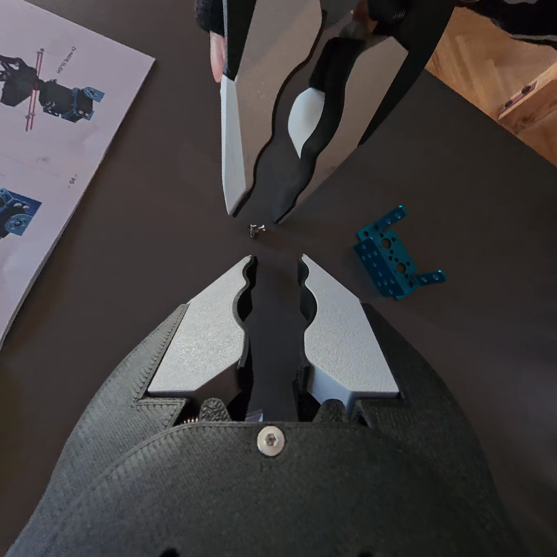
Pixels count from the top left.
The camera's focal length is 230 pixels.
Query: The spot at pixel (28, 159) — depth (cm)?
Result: about 14.0 centimetres
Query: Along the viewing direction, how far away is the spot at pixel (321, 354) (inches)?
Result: about 2.9 inches
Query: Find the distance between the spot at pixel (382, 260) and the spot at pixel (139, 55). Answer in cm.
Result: about 21.8 centimetres
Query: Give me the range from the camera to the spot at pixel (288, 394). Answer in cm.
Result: about 14.7 centimetres
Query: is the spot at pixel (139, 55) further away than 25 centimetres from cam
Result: no
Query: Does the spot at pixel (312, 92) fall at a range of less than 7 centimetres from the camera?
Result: no
